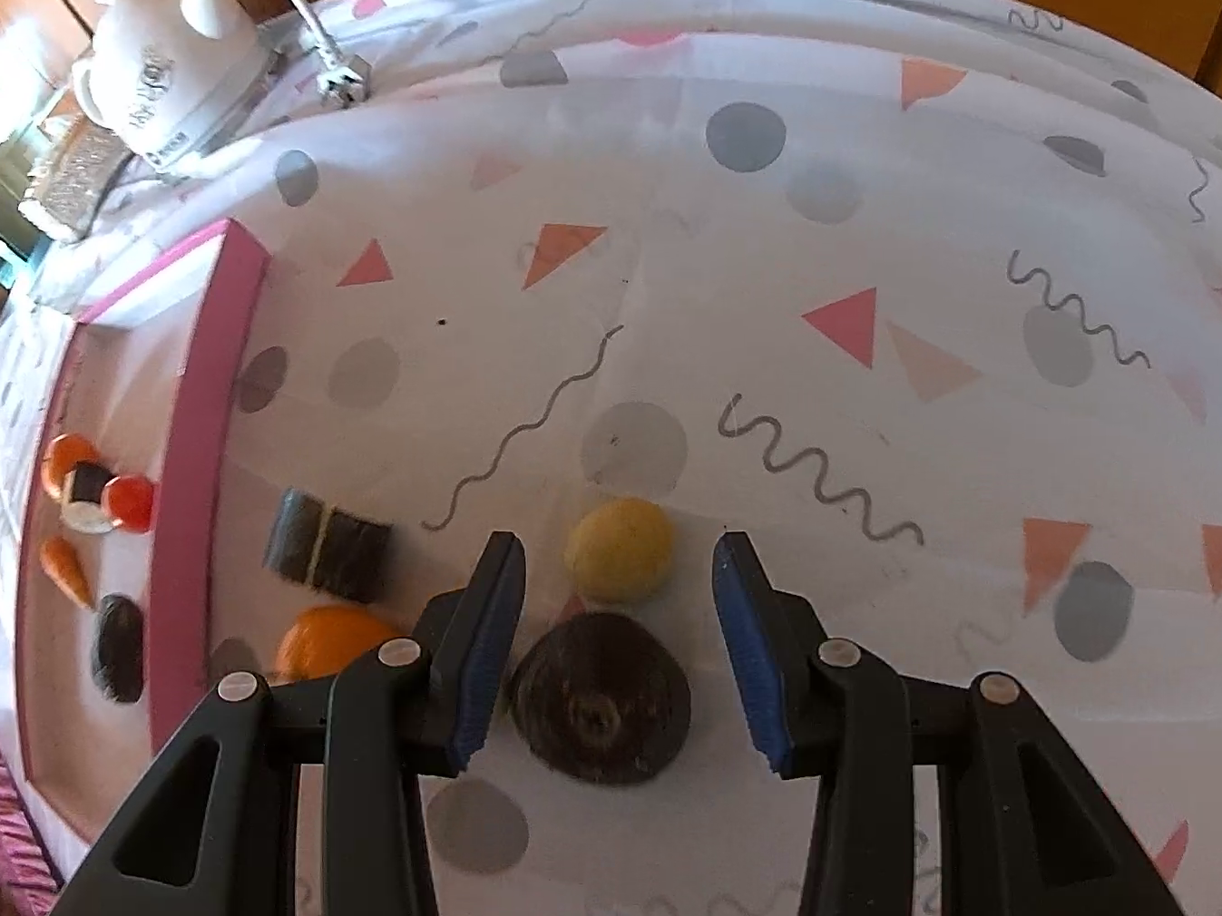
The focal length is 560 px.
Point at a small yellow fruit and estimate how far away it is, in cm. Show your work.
Location: (620, 549)
Edges: (564, 551), (673, 551)
Span in pixels = 673 − 564 = 109 px
Real span ≈ 2.7 cm
Depth = focal length × real span ÷ span in pixels = 560 × 2.7 ÷ 109 = 13.9 cm
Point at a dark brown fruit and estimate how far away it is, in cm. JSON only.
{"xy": [601, 707], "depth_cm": 11.4}
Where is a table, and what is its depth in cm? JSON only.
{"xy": [902, 199], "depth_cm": 17.5}
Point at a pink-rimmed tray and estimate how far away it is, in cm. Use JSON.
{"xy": [203, 435], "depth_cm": 17.7}
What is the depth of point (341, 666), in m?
0.118
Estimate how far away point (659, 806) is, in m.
0.117
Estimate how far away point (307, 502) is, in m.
0.136
